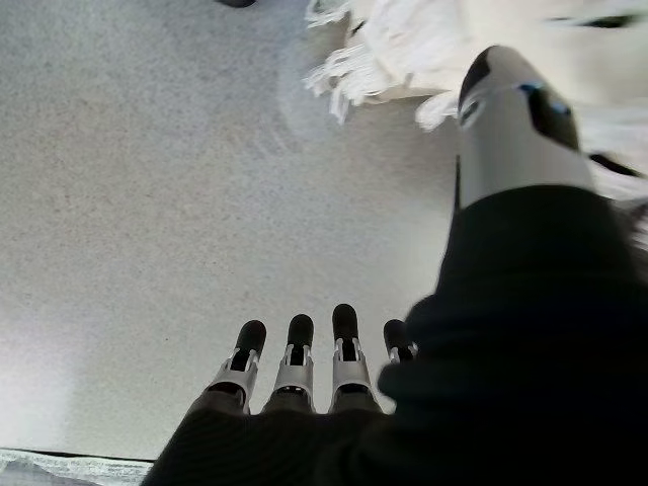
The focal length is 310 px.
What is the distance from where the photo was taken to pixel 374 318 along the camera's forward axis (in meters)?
0.52

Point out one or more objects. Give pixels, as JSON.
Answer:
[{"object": "fringe", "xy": [349, 66]}]

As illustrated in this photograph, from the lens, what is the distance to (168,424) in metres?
0.56

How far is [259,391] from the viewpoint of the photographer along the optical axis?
1.839ft

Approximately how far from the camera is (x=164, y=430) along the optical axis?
565 millimetres
